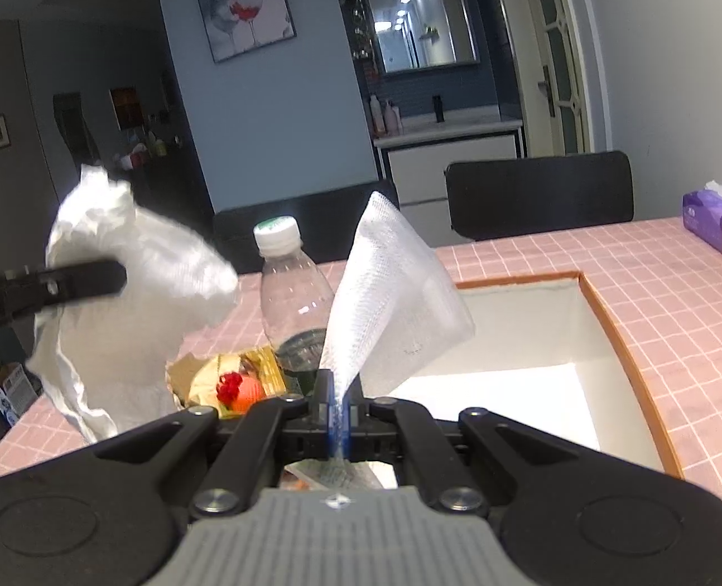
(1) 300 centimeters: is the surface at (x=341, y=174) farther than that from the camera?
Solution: No.
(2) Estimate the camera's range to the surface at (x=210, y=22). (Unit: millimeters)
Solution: 1696 millimeters.
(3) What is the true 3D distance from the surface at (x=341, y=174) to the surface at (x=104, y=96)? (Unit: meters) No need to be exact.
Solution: 2.35 meters.
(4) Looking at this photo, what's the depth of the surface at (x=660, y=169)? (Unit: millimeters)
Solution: 827 millimeters.
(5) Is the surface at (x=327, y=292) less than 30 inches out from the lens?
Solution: Yes.
